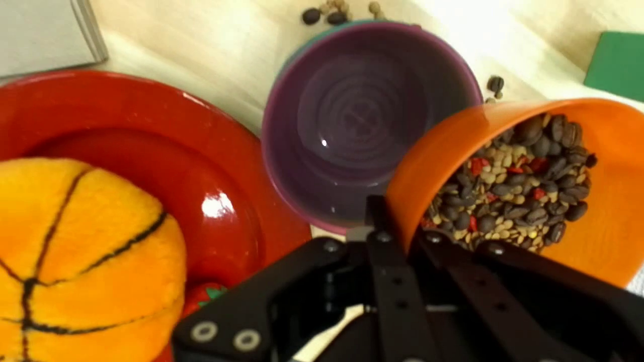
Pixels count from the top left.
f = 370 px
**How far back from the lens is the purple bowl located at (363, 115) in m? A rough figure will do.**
0.24

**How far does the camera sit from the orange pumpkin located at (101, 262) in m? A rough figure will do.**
0.18

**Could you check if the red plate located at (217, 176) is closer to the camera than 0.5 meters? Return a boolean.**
True

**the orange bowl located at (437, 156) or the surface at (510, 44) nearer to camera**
orange bowl located at (437, 156)

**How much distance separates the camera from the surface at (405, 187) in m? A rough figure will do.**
0.14

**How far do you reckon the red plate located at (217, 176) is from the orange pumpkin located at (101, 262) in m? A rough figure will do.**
0.09

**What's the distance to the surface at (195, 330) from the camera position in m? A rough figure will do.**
0.08

